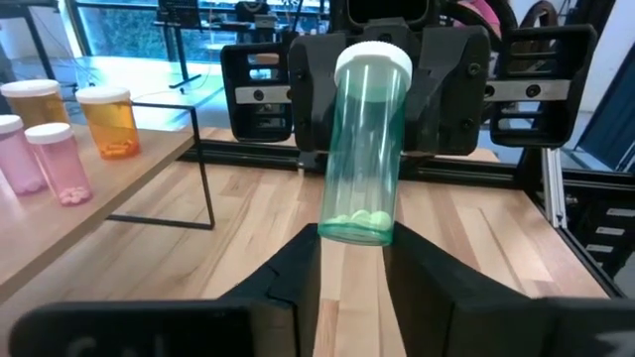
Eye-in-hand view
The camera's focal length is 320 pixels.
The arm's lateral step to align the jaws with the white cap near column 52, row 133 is 206mm to the left.
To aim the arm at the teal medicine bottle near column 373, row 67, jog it 7mm to the right and 54mm up.
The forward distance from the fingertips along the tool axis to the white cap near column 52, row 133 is 132mm.
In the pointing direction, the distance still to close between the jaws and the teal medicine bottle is 12mm.
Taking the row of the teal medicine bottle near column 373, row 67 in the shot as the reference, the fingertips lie below it.
